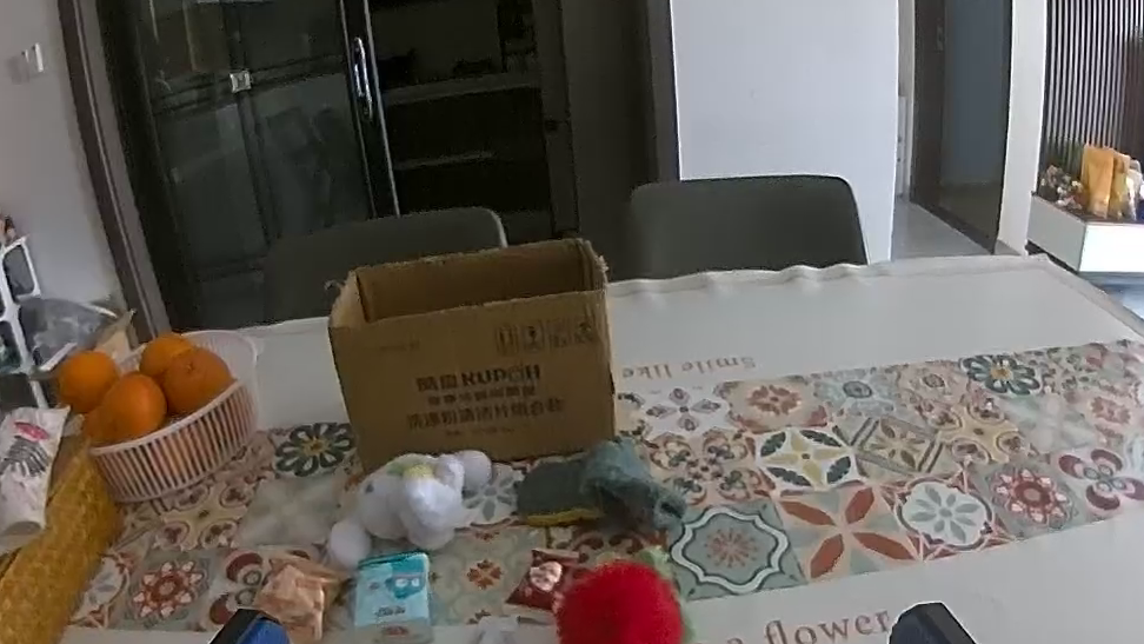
Would moving the gripper leftward in the image take it from the white plush toy at <410, 498> toward the red fluffy pompom at <619, 615>?
Answer: no
Does the red fluffy pompom at <619, 615> need a smaller clear spot on the shelf than the cardboard box at <474, 350> before the robot sets it down?
Answer: yes
Would the cardboard box at <474, 350> slide through a gap that the red fluffy pompom at <619, 615> only barely fits through?
Answer: no
